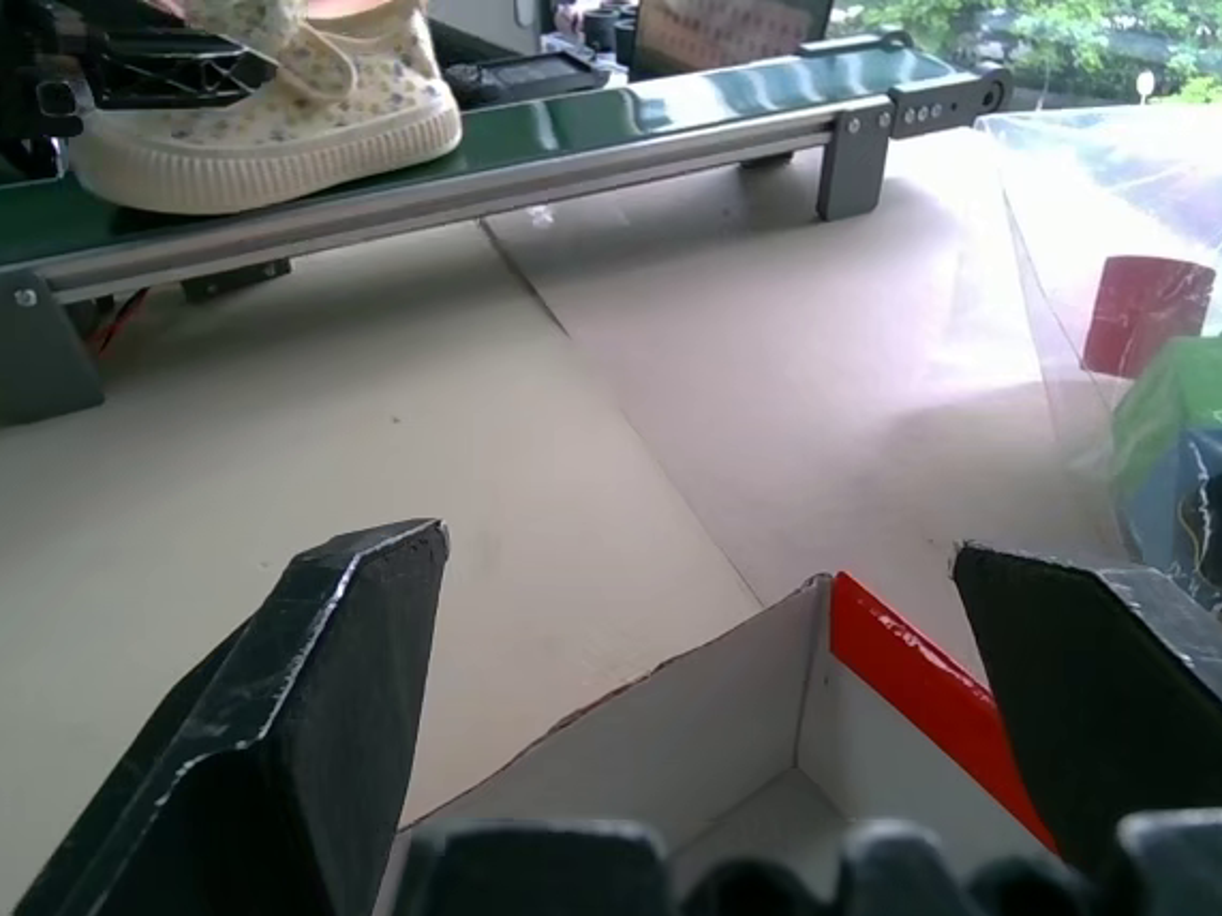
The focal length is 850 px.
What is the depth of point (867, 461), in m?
0.349
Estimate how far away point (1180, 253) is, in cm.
31.0
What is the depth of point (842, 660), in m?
0.204
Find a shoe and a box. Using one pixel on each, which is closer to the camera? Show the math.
Shoe: pixel (358, 105), depth ≈ 39.1 cm
Box: pixel (814, 722), depth ≈ 22.4 cm
Depths: 22.4 < 39.1
Closer: box
